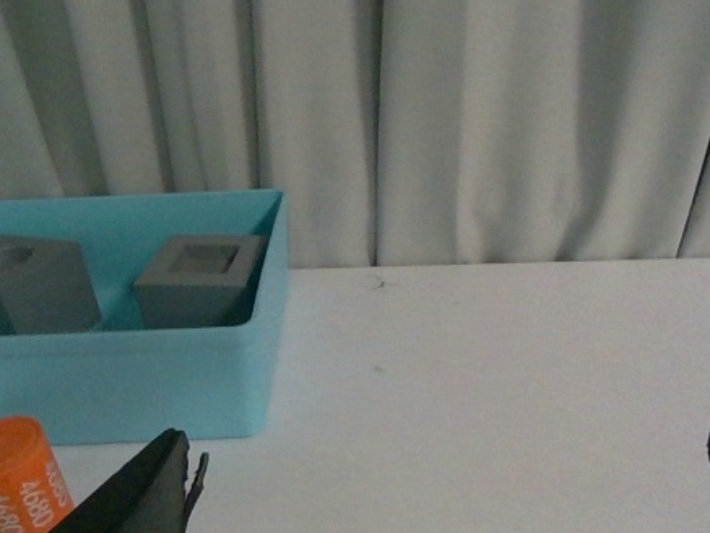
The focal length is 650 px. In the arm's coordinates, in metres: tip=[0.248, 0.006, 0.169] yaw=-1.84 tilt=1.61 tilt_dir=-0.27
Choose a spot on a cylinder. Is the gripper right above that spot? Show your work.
Cylinder: pixel (10, 488)
Where the gripper would land: below the image
Error right in the image ≈ -0.212 m
Error up in the image ≈ 0.183 m
Image right, in the arm's axes = (cos(yaw), sin(yaw)) = (cos(-1.84), sin(-1.84)) = (-0.266, -0.964)
Image up, in the arm's axes = (-sin(yaw), cos(yaw)) = (0.964, -0.266)
Move = error right × image right + error up × image up = -0.212 × (-0.266, -0.964) + 0.183 × (0.964, -0.266) = (0.233, 0.156) m
Target = tip + move = (0.248, 0.006) + (0.233, 0.156) = (0.481, 0.162) m
Length of the move = √(0.233² + 0.156²) = 0.280 m
Lined up (within 0.02 m)? 0.280 ≥ 0.02, so no
